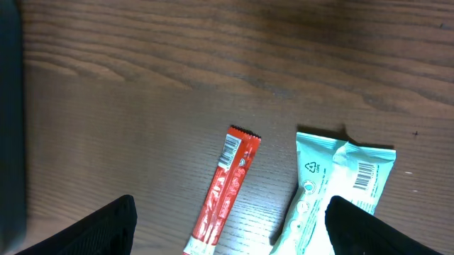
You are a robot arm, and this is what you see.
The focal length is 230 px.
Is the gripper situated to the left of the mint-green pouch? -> yes
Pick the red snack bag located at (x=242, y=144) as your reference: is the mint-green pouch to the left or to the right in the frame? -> right
